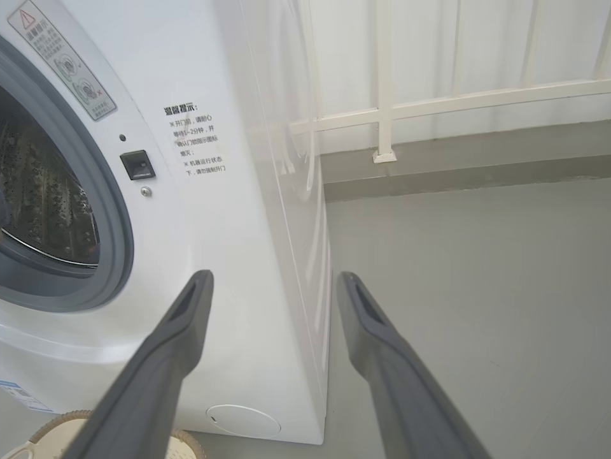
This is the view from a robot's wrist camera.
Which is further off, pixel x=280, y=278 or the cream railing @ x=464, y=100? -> The cream railing @ x=464, y=100 lies farther out.
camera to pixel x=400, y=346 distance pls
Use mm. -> Roughly 72mm from the viewpoint.
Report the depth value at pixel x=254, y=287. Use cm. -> Maybe 26cm.
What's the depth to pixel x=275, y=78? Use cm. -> Roughly 25cm from the viewpoint.
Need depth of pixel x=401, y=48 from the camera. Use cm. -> 88cm or so.
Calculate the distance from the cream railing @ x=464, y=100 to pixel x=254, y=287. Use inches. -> ~36in
